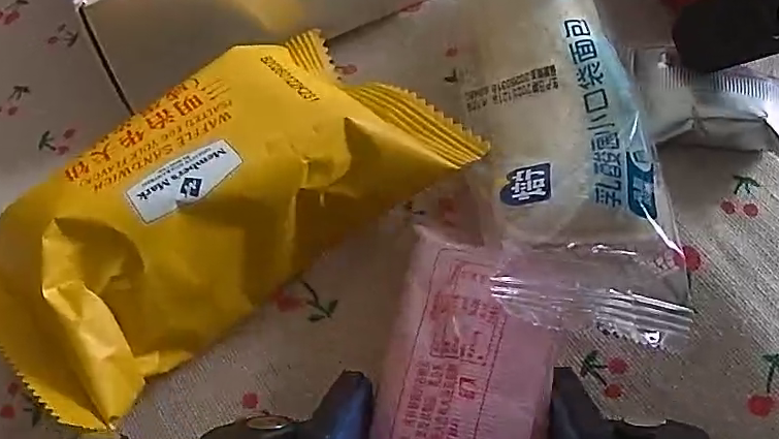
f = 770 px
- would the yellow packet at (114,271) be more than 2 centimeters across
Write 1 for yes and 0 for no.
= 1
- From where this photo was taken, how far away is the yellow packet at (114,271)? I need it in centimetres. Number only.
= 14.5
